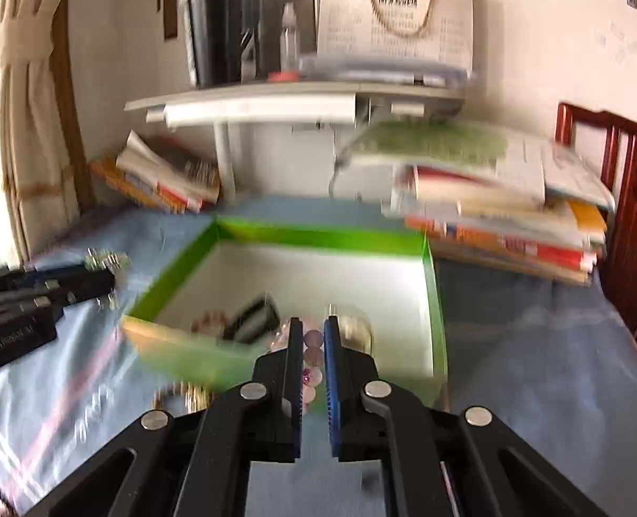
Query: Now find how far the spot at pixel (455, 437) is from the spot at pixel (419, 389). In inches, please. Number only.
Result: 6.6
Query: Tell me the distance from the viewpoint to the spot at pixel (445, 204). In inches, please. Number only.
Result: 15.4
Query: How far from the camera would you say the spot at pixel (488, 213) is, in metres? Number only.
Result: 0.360
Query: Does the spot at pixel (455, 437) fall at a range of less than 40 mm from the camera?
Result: No.
